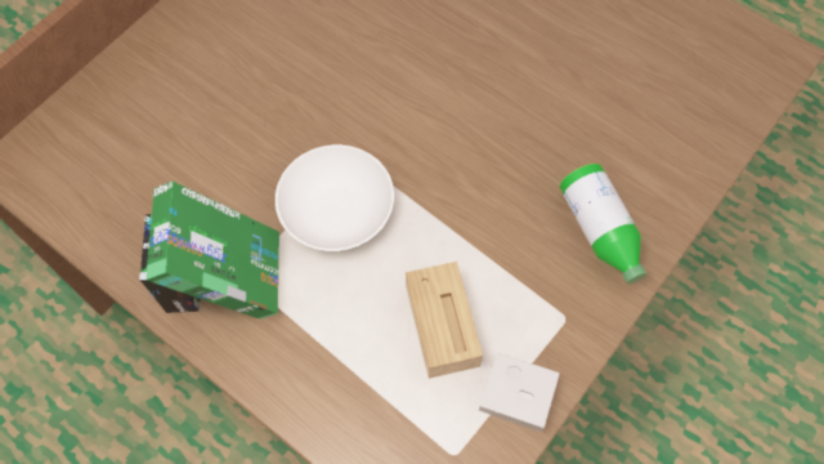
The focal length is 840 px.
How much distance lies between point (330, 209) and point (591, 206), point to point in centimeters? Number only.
37.2
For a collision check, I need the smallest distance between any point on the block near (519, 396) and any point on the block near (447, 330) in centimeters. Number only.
1.5
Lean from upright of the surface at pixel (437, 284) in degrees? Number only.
90
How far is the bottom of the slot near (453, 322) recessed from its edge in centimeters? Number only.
1.4
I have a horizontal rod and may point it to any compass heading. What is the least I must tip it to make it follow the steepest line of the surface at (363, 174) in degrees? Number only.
45
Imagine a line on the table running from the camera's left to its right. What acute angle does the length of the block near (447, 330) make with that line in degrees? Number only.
77
